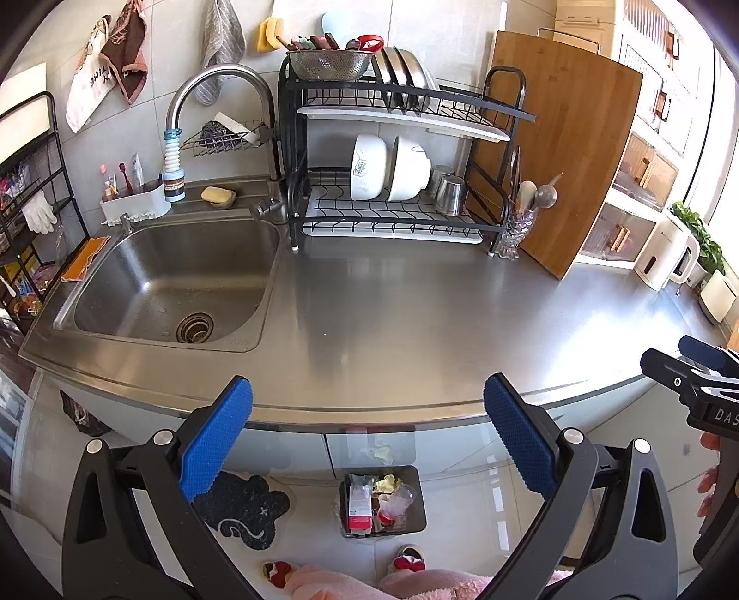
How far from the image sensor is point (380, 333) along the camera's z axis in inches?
15.98

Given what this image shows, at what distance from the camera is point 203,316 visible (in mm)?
679

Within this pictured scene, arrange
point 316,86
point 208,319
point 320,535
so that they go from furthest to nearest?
point 320,535
point 208,319
point 316,86

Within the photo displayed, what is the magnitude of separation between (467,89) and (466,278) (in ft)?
1.523

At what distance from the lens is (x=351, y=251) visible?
53.6 cm

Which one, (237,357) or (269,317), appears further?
(269,317)

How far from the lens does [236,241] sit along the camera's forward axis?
0.669 meters

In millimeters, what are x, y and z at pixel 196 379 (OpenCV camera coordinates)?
(-236, 112, 324)

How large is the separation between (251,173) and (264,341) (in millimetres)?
504

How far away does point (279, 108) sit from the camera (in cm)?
36.6

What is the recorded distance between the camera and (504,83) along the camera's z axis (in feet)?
1.470

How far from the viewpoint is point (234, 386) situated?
9.8 centimetres

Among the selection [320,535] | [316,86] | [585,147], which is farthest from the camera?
[320,535]

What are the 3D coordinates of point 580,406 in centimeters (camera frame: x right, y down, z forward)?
(49.8, 25.8, 49.9)

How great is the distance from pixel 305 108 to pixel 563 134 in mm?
488

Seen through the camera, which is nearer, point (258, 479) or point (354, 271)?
point (354, 271)

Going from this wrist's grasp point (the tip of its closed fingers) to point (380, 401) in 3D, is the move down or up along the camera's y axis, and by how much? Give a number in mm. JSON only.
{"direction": "down", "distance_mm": 93}

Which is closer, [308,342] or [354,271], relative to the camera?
[308,342]

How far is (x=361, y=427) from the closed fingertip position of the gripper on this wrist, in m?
0.219

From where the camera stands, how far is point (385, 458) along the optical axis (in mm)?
560

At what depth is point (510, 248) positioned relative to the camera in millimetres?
564

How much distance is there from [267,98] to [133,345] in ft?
1.634

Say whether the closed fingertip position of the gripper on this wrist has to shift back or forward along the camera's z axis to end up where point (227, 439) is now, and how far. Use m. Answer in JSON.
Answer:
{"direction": "back", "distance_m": 0.046}

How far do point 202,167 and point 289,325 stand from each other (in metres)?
0.559

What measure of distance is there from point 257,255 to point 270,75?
460mm

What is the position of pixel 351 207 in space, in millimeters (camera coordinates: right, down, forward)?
(-39, -192, 582)

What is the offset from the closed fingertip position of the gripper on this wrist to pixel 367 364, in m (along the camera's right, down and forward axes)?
(-0.003, 0.054, 0.239)
